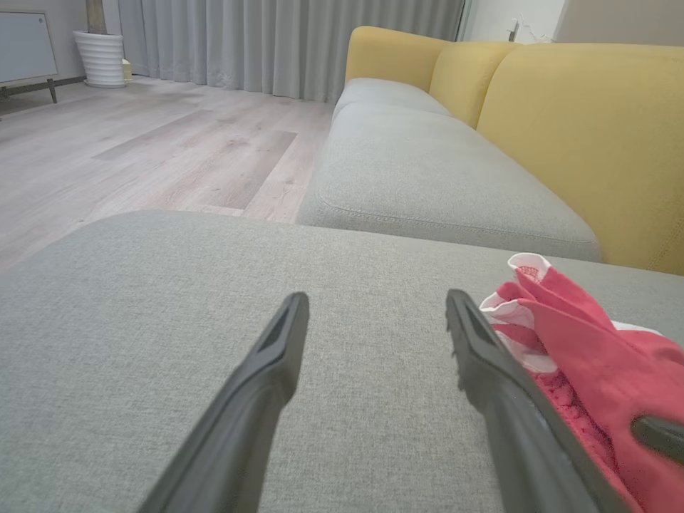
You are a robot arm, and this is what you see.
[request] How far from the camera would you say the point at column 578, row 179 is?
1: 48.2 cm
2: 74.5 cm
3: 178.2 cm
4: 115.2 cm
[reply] 2
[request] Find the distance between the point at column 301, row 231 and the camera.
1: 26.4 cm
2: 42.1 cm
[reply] 2
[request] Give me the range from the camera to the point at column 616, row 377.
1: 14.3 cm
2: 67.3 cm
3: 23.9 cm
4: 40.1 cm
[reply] 1
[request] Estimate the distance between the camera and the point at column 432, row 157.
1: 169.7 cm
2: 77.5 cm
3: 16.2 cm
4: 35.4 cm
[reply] 2
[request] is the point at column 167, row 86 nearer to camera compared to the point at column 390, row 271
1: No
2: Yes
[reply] 1
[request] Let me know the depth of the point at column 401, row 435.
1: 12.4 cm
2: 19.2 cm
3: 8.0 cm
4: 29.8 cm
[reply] 2
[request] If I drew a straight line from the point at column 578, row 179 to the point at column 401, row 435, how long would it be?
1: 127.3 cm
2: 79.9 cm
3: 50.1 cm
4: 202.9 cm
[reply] 2
